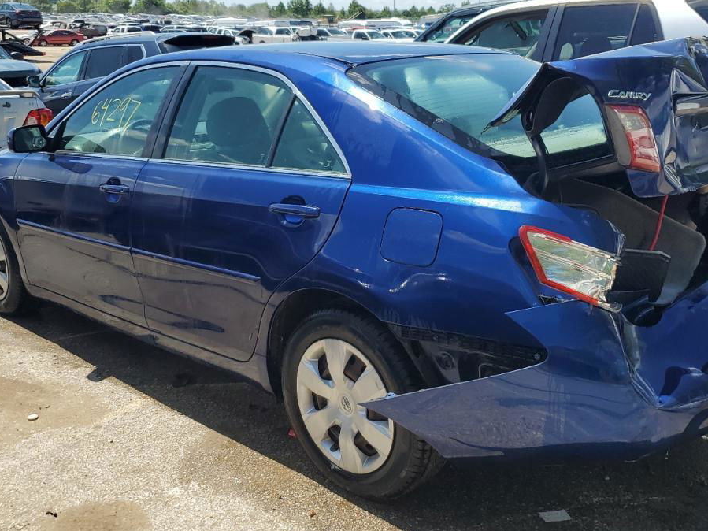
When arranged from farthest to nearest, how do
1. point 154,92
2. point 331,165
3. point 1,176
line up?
point 1,176 → point 154,92 → point 331,165

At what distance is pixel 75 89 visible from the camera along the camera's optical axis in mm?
10332

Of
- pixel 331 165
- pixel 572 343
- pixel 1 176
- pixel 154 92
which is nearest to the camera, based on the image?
pixel 572 343

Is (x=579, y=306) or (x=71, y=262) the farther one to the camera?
(x=71, y=262)

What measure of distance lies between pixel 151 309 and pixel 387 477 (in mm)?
1491

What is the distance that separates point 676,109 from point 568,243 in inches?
20.4

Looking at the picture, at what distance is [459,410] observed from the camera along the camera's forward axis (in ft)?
8.62

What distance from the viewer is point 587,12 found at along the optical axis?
6414 mm

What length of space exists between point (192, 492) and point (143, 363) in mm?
1442

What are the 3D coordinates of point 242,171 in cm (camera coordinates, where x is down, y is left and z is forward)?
(-38, 45, 337)

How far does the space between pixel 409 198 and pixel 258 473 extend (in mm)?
1336

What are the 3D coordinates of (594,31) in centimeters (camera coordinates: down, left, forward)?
(-182, -187, 640)

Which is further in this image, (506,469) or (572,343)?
(506,469)

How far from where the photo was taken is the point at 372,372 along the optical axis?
113 inches

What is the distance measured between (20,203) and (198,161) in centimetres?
159

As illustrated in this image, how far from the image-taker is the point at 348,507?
3.09 m

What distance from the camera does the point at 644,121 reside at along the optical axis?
2446 mm

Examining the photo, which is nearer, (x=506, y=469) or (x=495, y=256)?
(x=495, y=256)

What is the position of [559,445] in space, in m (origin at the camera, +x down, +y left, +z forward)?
(0.54, -0.62, 2.52)

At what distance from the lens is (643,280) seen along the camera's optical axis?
2.67 m

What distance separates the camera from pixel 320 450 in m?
3.17

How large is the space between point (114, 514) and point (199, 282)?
0.97 meters

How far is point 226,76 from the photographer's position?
3.65 meters
